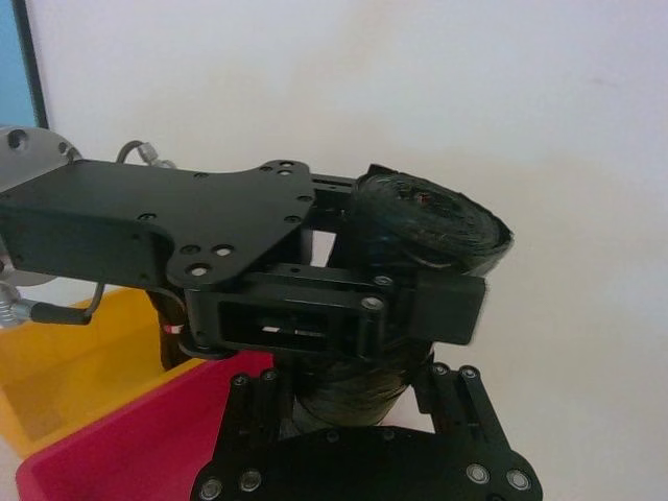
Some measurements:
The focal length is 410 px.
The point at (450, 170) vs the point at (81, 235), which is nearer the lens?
point at (81, 235)
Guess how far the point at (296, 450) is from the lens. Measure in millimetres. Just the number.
106
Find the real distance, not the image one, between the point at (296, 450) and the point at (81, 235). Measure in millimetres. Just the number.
88
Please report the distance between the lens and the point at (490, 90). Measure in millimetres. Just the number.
253
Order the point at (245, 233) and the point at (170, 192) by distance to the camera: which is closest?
point at (245, 233)
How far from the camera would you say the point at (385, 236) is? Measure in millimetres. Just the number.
110
